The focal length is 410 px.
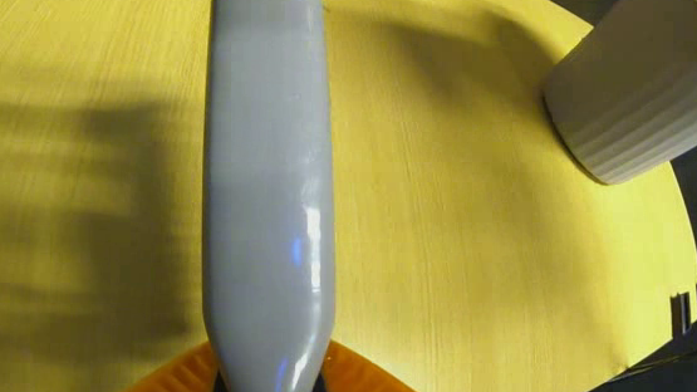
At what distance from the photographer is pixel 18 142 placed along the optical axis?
0.187m

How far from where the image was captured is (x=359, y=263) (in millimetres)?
263

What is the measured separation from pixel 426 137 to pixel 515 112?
15.2 cm

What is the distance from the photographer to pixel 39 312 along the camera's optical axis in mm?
161

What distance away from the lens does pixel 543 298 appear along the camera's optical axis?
32.0cm

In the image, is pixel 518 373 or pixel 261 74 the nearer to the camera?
pixel 261 74

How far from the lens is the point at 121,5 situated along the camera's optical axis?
26.2cm

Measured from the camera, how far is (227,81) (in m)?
0.107

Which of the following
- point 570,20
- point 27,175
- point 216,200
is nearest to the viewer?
point 216,200

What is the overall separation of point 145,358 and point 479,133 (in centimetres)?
34.7

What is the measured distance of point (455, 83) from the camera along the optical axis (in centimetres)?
39.2

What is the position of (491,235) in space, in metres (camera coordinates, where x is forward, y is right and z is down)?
(0.328, 0.123, 0.040)

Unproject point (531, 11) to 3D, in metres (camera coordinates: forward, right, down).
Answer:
(0.593, 0.344, -0.351)

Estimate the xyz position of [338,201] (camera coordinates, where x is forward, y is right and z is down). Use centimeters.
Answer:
(27.7, -0.7, 0.5)

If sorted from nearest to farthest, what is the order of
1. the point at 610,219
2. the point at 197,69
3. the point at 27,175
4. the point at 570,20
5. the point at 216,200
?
the point at 216,200
the point at 27,175
the point at 197,69
the point at 610,219
the point at 570,20

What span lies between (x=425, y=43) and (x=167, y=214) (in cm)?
33.3

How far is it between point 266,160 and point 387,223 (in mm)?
190

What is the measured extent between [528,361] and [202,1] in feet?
1.467

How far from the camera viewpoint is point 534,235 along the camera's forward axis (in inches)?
13.92

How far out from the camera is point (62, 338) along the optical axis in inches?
6.37

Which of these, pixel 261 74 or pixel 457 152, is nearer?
pixel 261 74

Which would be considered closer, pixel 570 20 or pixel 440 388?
pixel 440 388

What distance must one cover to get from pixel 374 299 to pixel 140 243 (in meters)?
0.151
